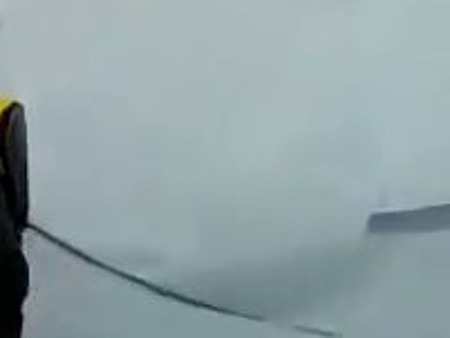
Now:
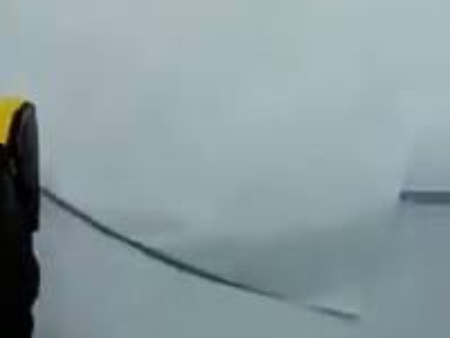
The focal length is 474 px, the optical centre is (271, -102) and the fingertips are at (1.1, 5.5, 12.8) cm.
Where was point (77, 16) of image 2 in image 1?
[69, 73]
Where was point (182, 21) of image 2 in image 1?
[167, 72]
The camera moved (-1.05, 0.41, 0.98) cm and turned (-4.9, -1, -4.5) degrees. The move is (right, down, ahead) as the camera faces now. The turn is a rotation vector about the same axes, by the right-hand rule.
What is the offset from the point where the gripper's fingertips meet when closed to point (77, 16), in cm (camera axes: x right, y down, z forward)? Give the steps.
Match in image 1: (69, 73)
Lens distortion: too large to triangulate
Estimated depth ≈ 20.4 cm
Right of the camera ≈ -9.1 cm
Down from the camera ≈ 5.6 cm
Offset = (right, down, depth) - fingertips = (-9.1, 5.6, 20.4) - (1.1, 5.5, 12.8) = (-10.2, 0.1, 7.6) cm
Between the fingers? no
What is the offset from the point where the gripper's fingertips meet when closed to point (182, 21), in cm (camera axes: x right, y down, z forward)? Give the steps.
Match in image 1: (167, 72)
Lens distortion: too large to triangulate
Estimated depth ≈ 19.4 cm
Right of the camera ≈ -3.8 cm
Down from the camera ≈ 5.2 cm
Offset = (right, down, depth) - fingertips = (-3.8, 5.2, 19.4) - (1.1, 5.5, 12.8) = (-4.9, -0.3, 6.6) cm
Between the fingers? no
